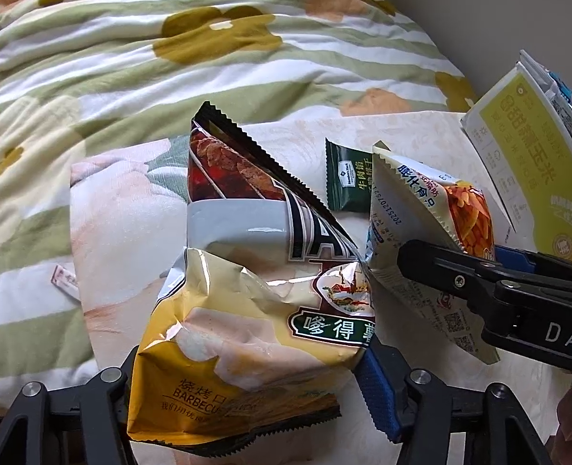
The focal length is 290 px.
Input: depth from camera for the yellow barbecue chip bag @ <253, 329>
Tell me briefly.
Output: Somewhere near 82 mm.
Input: what is distance between the striped floral quilt @ <77, 95> and the yellow barbecue chip bag @ <253, 329>
Tell me briefly.
Output: Looks like 518 mm.
Input: How far would I have to move to get from the point at <62, 292> to the point at <22, 219> in a straight line? Tell me briefly.
Output: Roughly 133 mm in a straight line.
